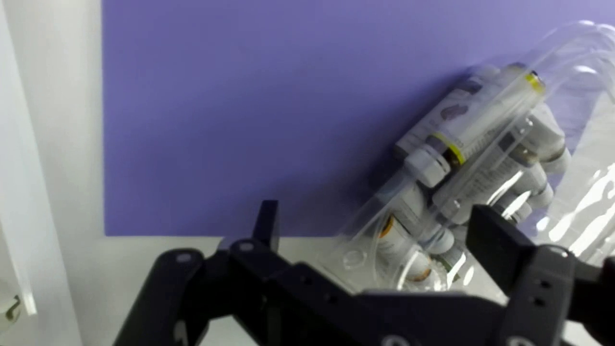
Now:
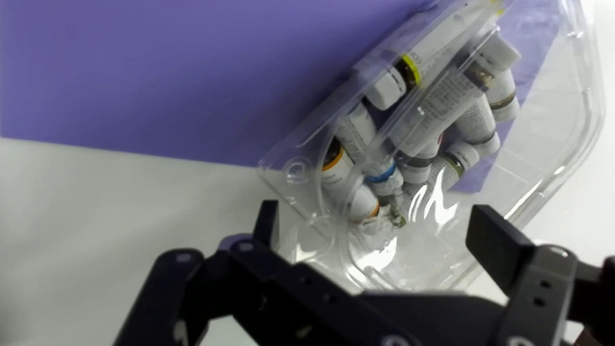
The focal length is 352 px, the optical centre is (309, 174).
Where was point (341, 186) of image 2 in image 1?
[396, 250]
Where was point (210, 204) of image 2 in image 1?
hidden
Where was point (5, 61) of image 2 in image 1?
[108, 178]
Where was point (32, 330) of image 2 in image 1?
out of view
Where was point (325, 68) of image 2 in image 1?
[372, 144]
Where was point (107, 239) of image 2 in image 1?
hidden
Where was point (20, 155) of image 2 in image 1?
[119, 248]
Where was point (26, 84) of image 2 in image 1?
[124, 192]
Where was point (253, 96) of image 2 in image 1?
[307, 177]
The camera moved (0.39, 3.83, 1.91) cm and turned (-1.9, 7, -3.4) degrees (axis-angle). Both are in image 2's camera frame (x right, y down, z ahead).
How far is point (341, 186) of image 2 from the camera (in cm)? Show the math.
In image 1: (396, 250)
Lens distortion: small
Corrected for the turn = (396, 250) rotated by (1.9, -7, 3.4) degrees = (347, 240)
Parallax in y = 240 − 186 = 54 px
Pixels from centre = 240 − 174 = 66 px
Depth = (focal length × move down − pixels from centre × move ahead) / parallax = (352 × 3.83 − 66 × 1.91) / 54 = (1348.16 − 126.06) / 54 = 1222.1 / 54 = 22.6 cm
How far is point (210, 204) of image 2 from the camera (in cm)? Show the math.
In image 1: hidden, so can't triangulate
Estimated depth ≈ 22.0 cm
